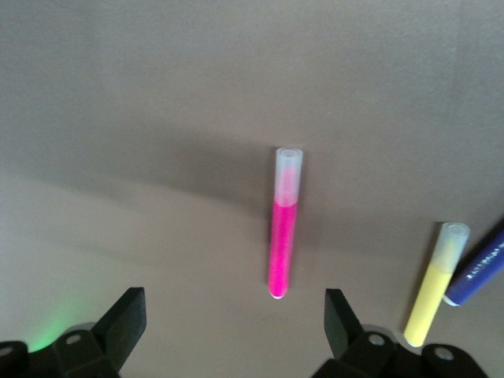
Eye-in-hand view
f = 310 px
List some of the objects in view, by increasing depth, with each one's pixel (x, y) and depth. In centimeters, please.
1. pink marker: [289, 161]; 18.3 cm
2. yellow marker: [450, 242]; 19.4 cm
3. dark blue marker: [489, 261]; 19.8 cm

